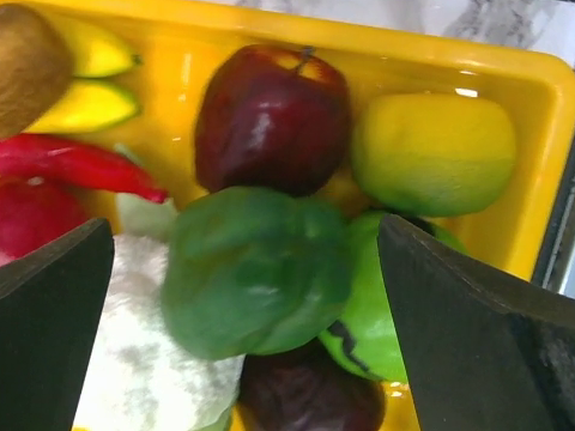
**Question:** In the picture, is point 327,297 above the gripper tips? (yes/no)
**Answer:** No

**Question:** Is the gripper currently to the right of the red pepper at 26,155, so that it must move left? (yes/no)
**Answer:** Yes

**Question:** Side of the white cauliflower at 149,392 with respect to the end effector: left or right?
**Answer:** Left

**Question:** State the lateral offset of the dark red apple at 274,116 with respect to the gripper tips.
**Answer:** Right 0.5 inches

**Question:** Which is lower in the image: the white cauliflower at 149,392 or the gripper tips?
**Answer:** The white cauliflower at 149,392

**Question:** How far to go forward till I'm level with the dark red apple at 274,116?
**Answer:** 2.4 inches

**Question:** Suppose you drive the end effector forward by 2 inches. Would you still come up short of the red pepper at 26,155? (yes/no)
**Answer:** Yes

